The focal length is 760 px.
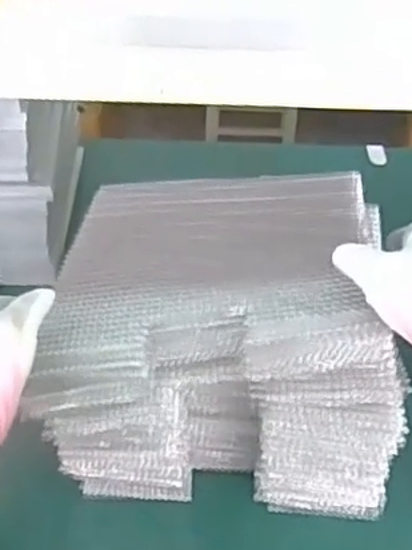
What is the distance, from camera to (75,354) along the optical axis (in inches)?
21.34

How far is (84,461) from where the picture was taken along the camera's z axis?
2.103 feet

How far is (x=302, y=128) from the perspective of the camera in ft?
8.819

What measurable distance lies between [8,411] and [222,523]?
0.284 m

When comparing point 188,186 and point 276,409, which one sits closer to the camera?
point 276,409

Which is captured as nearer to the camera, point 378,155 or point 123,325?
point 123,325

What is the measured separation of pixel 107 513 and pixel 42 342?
0.677 ft

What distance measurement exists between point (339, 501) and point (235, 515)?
0.093 m

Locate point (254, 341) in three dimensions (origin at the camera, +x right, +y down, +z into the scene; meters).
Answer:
(0.033, 0.046, 0.531)

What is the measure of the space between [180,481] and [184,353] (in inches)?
6.26

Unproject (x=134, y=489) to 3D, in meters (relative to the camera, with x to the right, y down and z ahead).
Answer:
(-0.065, 0.193, 0.666)

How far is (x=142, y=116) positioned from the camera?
2.524 metres

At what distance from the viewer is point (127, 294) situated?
0.611 m

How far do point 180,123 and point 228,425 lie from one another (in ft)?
6.655

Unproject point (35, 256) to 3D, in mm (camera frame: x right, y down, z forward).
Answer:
(-202, -21, 888)

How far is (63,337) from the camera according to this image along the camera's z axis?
1.838 ft

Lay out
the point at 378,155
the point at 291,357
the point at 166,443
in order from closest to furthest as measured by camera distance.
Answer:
the point at 291,357 < the point at 166,443 < the point at 378,155

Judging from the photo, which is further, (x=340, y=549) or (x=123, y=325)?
(x=340, y=549)

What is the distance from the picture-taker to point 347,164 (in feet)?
4.012

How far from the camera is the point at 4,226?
34.15 inches

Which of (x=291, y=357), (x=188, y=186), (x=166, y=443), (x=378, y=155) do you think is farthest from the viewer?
(x=378, y=155)

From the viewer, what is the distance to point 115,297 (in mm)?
608

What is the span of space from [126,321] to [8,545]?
23.8 cm
